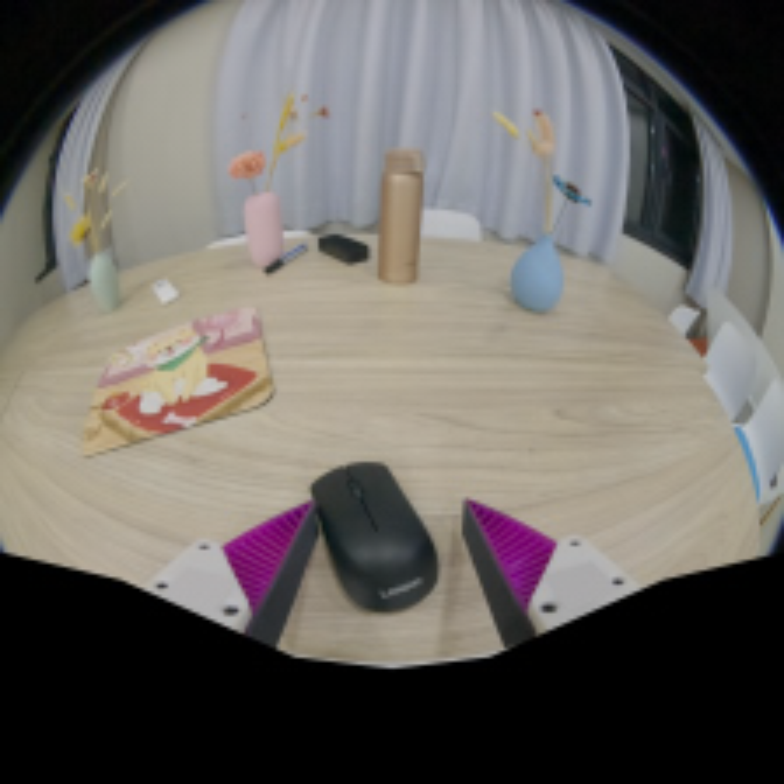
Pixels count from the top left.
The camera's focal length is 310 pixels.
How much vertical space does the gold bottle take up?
It stands 205 millimetres high.

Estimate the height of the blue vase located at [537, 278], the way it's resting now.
It's 106 millimetres tall.

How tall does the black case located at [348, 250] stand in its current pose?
Its top is 31 millimetres up.

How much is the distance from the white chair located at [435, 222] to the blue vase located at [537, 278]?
The distance is about 758 millimetres.

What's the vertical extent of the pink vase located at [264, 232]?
I'd say 140 millimetres.

